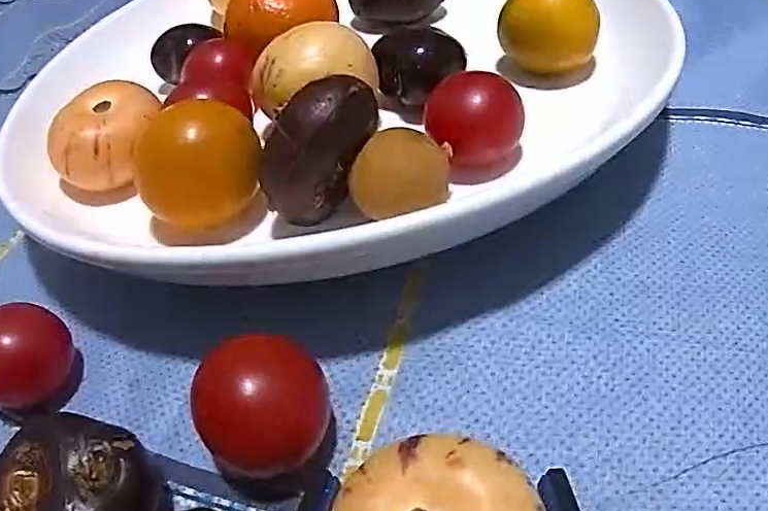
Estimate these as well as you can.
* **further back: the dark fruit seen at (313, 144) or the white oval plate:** the white oval plate
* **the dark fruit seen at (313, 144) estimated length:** 0.040m
